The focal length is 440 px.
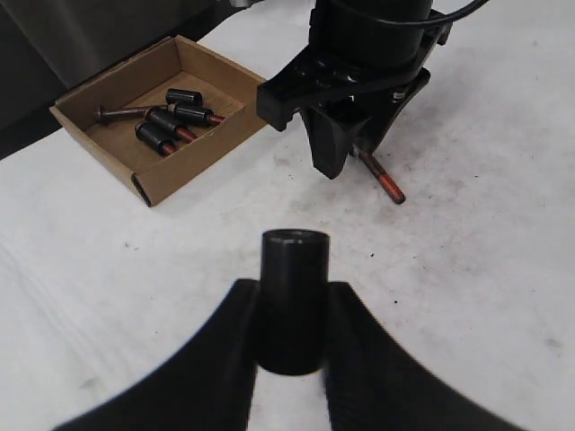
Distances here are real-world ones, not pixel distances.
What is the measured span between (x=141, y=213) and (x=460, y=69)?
333 millimetres

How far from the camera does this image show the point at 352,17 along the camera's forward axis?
0.755 ft

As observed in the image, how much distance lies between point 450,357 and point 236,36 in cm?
43.7

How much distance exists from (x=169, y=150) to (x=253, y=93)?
0.319 feet

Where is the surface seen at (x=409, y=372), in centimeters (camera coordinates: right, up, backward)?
(2.1, -3.0, -7.6)

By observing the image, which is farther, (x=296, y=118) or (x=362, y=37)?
(x=296, y=118)

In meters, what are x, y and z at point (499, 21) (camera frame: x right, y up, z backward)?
(0.232, 0.192, -0.491)

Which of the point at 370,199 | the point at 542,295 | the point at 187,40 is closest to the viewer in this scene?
the point at 542,295

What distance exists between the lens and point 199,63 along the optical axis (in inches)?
18.69

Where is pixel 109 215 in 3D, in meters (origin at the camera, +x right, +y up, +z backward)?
(-0.150, -0.016, -0.374)

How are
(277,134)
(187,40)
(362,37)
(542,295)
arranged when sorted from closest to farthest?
1. (362,37)
2. (542,295)
3. (277,134)
4. (187,40)

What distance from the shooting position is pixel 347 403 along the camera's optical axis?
0.279 feet

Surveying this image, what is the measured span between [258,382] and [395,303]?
100mm

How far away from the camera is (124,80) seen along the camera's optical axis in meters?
0.464

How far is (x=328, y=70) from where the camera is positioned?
0.240m

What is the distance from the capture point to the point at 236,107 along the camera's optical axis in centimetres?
44.9

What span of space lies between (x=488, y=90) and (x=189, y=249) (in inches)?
12.08

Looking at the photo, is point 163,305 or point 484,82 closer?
point 163,305

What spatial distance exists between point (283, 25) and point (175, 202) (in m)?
0.294

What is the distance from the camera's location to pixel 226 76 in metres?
0.449

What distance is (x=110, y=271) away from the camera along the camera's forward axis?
0.335 meters

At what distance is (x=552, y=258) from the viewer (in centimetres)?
29.5

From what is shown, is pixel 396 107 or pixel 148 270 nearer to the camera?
pixel 396 107
